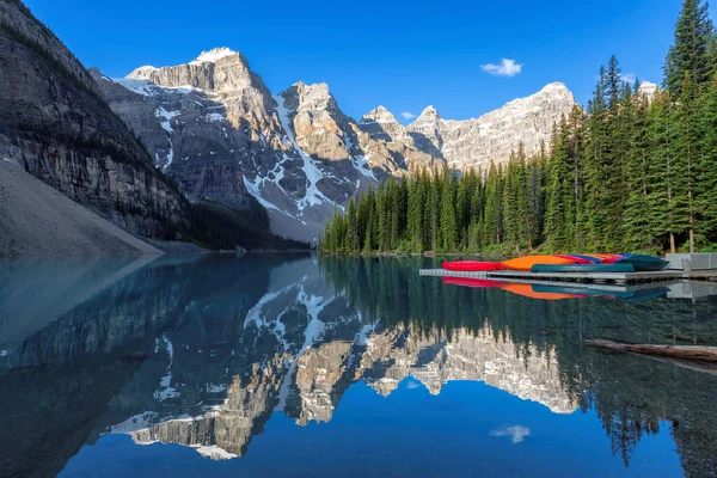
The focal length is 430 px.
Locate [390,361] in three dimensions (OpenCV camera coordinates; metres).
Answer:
(0.66, 2.56, 9.05)

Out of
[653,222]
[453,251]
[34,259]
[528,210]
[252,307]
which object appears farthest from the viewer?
[453,251]

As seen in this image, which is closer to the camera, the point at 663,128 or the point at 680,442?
the point at 680,442

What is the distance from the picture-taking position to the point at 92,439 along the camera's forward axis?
537 centimetres

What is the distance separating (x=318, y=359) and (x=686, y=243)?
36.7 metres

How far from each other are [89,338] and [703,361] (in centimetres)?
1345

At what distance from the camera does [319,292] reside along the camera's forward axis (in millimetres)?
23656

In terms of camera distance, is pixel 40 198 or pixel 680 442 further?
pixel 40 198

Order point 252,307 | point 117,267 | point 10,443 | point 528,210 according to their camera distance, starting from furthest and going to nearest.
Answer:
point 528,210
point 117,267
point 252,307
point 10,443

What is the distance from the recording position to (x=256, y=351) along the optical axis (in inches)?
390

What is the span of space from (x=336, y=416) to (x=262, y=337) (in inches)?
224

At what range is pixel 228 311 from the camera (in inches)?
631

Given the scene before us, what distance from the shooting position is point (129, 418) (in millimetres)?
6039

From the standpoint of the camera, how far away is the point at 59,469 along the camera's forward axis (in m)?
4.60

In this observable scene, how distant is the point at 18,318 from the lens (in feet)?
43.3

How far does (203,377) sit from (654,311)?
555 inches

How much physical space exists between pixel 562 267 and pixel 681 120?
1923 cm

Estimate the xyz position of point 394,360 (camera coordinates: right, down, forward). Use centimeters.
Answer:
(77, 256, 912)

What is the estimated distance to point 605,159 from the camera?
44.1m

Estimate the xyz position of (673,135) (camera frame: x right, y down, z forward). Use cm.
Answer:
(2514, -825, 3453)

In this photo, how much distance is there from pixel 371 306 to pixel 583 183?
42.3 m

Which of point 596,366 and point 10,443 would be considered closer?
point 10,443

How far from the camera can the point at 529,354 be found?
9.03m
